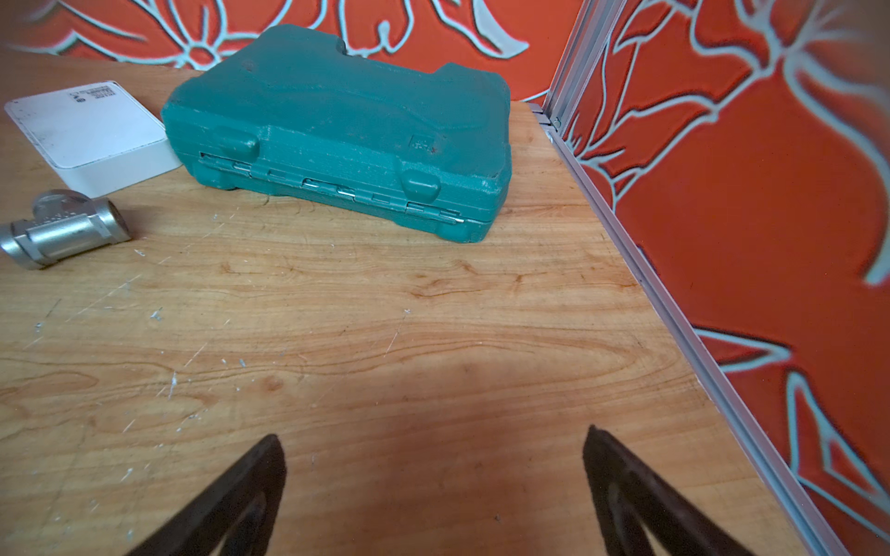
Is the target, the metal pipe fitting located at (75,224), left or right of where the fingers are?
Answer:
My answer: left.
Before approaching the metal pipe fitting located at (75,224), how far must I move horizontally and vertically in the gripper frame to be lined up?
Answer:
Move the gripper 0.206 m left and 0.031 m up.
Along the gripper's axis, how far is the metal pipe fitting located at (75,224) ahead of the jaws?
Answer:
It's 0.105 m.
